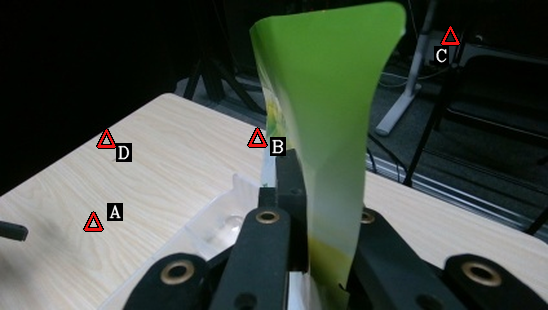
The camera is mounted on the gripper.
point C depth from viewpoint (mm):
1285
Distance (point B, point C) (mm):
1226
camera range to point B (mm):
564
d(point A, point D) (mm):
220
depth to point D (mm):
609
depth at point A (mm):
458
